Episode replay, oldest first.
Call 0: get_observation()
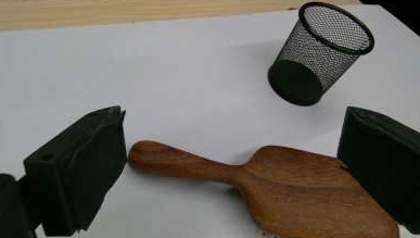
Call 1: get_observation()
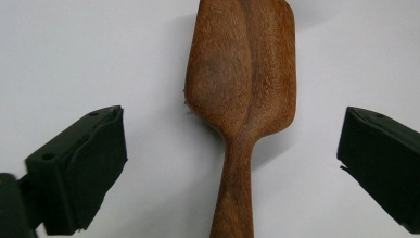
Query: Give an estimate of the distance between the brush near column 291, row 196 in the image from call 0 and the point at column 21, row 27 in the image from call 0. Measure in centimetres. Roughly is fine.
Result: 38
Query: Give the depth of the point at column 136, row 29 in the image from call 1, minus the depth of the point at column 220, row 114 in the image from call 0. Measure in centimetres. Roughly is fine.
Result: -6
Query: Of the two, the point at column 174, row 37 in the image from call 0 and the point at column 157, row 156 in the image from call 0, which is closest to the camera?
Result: point at column 157, row 156 in the image from call 0
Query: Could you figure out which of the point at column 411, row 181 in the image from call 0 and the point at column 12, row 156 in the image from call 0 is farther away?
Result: point at column 12, row 156 in the image from call 0
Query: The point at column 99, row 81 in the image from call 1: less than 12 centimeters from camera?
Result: No.
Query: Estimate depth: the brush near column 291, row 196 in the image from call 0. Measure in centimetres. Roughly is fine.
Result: 20
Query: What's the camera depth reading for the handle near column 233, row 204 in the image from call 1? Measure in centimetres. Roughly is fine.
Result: 14
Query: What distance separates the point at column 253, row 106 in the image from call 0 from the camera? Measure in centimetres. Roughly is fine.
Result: 30
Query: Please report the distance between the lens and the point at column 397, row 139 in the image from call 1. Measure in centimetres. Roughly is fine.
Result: 7
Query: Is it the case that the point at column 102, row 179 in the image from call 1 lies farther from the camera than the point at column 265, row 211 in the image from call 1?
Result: No.
